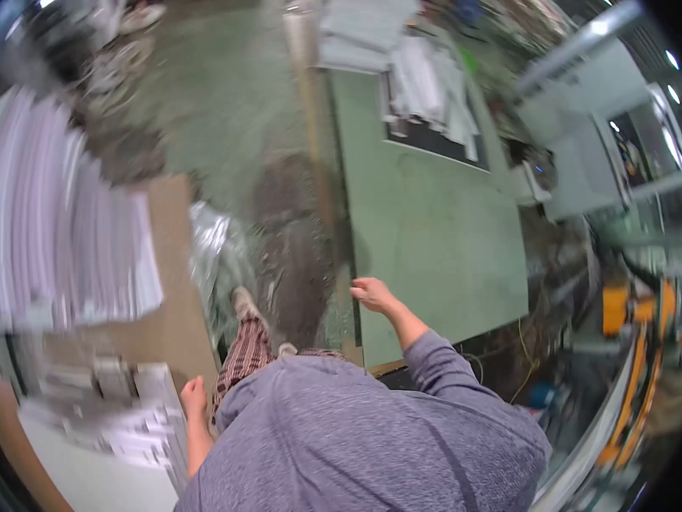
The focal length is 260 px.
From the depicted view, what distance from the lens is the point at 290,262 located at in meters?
1.16

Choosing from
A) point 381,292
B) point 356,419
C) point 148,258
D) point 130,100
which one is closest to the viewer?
point 356,419

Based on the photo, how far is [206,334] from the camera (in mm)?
865

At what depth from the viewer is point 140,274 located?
73.1 cm

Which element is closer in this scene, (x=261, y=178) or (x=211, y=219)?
(x=211, y=219)

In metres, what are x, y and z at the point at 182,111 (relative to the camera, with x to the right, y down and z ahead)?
(-0.787, -0.735, 1.005)

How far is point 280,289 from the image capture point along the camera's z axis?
1145mm

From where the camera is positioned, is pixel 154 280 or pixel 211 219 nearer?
pixel 154 280

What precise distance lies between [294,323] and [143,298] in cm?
66.0

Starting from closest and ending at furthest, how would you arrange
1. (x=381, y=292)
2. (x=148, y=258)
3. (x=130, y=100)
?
(x=381, y=292) → (x=148, y=258) → (x=130, y=100)

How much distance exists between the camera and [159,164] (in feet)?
3.10

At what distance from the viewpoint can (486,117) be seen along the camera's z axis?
140.8 cm

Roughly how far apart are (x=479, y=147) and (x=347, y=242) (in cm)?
99.8

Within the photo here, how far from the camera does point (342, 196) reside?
3.952 feet

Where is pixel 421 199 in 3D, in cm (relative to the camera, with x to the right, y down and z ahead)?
(36.0, -24.7, 110.8)

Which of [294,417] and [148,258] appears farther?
[148,258]

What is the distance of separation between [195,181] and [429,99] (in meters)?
1.22

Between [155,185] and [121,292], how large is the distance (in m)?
0.48

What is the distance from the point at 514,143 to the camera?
4.832 ft

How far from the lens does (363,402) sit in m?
0.22

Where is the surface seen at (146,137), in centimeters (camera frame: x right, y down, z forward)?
(-92.9, -58.0, 91.6)

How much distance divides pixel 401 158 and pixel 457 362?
95.8 cm

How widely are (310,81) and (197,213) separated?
906 mm
